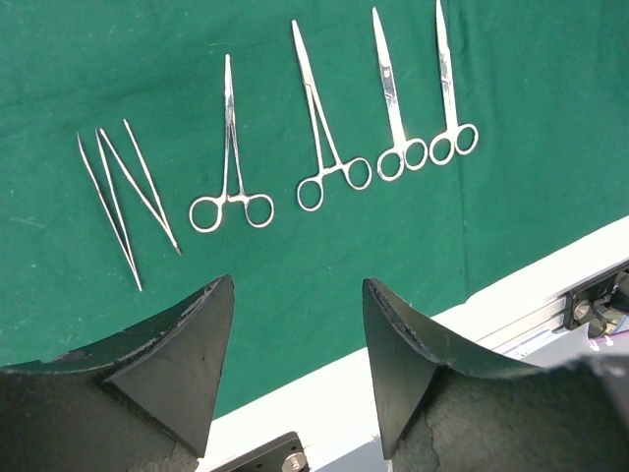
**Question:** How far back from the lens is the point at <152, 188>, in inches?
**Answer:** 10.6 inches.

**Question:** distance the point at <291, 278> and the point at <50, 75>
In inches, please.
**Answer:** About 8.8 inches.

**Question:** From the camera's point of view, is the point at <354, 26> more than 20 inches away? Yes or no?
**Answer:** No.

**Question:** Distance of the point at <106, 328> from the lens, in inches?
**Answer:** Somewhere near 11.6 inches.

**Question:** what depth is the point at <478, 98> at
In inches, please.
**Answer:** Roughly 13.8 inches.

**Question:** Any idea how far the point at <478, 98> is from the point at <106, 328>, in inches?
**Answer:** roughly 14.6 inches

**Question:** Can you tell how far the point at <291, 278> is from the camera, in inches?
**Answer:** Maybe 13.5 inches.

